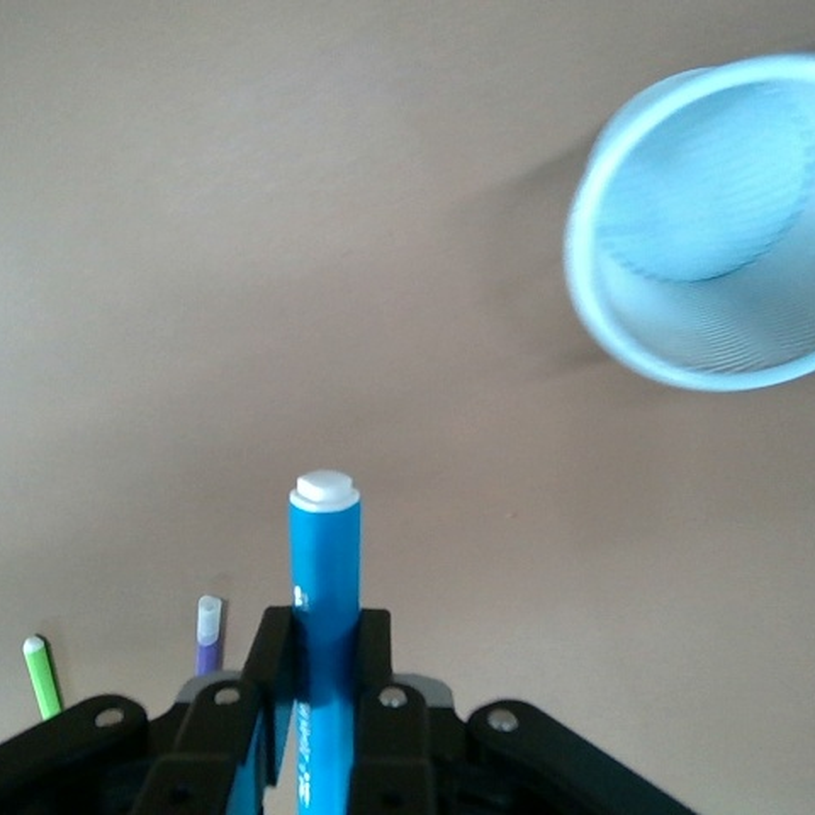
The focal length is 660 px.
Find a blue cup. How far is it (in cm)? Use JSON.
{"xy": [741, 221], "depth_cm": 26.0}
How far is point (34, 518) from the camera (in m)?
0.476
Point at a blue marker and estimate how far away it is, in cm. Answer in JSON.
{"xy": [326, 513], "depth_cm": 14.3}
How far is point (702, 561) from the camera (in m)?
0.338
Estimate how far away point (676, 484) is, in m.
0.323
